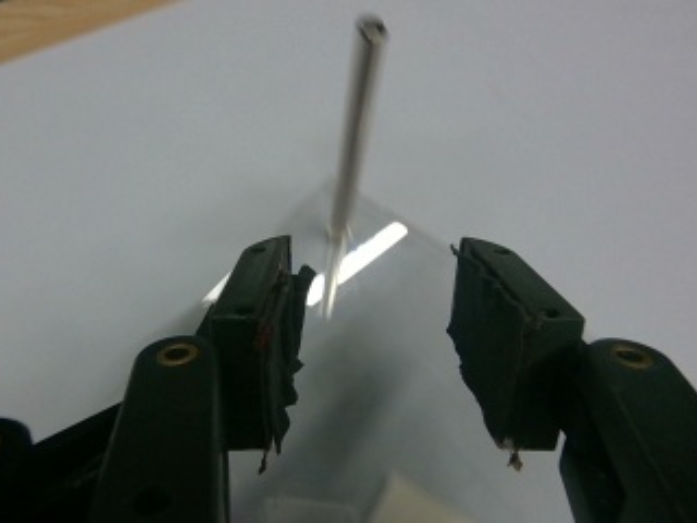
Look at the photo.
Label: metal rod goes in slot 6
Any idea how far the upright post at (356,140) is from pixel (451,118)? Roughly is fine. 0.04 m
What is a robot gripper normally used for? Grasping and holding objects.
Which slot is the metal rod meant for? Slot 6.
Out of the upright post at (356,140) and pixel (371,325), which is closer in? pixel (371,325)
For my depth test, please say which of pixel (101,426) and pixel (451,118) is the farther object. pixel (451,118)
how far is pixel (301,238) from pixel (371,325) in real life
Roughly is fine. 0.04 m
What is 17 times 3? 17 times 3 is 51.
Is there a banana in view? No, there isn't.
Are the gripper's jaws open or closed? The gripper's jaws are open.
